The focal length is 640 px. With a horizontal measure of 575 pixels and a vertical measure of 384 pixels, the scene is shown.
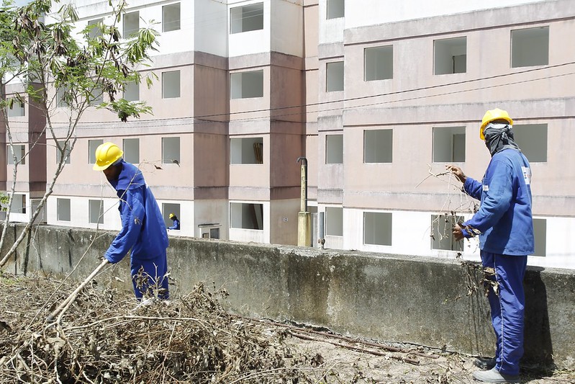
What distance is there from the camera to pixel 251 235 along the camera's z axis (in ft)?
88.3

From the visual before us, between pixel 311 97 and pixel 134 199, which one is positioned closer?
pixel 134 199

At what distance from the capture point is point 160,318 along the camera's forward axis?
13.6 ft

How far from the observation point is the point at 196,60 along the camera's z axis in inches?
991

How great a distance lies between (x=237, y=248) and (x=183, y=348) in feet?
8.69

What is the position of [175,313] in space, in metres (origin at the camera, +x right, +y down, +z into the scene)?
(-0.79, 0.86, 4.54)

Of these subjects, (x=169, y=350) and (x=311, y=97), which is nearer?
(x=169, y=350)

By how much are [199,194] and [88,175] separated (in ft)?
20.2

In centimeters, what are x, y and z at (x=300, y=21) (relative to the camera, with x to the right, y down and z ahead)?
(55, -728, 2739)

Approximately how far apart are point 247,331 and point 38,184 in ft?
107

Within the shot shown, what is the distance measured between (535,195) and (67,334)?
1673cm

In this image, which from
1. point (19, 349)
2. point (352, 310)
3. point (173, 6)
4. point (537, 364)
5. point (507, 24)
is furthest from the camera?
point (173, 6)

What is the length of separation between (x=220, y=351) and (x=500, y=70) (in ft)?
54.8

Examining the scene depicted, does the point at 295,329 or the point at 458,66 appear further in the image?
the point at 458,66

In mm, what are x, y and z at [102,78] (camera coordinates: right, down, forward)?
(-2960, -1808, 10266)

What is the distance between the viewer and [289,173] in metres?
27.4

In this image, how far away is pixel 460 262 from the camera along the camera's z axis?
5414 mm

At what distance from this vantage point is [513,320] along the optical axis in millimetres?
4566

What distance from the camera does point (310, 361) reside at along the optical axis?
15.9ft

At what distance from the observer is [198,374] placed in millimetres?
4277

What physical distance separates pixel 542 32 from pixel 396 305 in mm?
16457

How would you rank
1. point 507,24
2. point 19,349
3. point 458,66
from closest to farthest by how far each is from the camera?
point 19,349 < point 507,24 < point 458,66

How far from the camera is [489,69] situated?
62.5 feet
